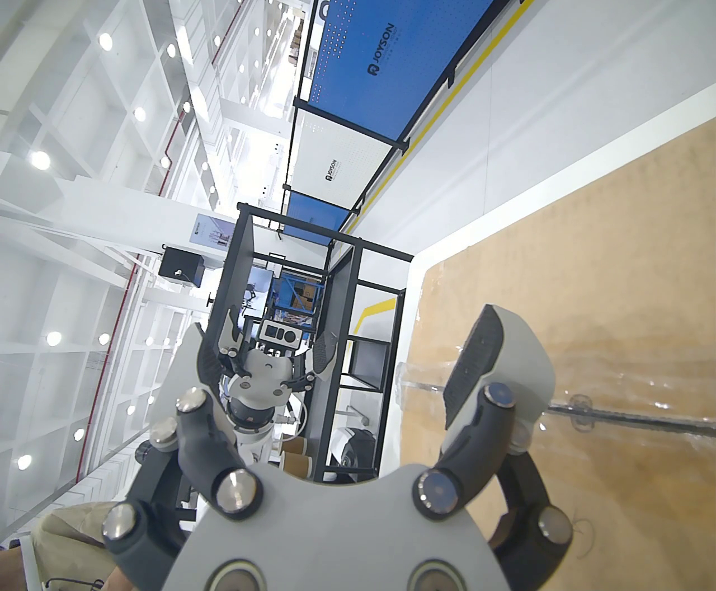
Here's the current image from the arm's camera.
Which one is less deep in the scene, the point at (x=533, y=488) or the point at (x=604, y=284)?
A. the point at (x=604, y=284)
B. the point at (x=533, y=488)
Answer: B.
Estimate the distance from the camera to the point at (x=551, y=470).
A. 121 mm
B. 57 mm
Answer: A.
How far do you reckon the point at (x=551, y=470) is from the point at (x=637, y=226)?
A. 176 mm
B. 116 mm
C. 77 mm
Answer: B.
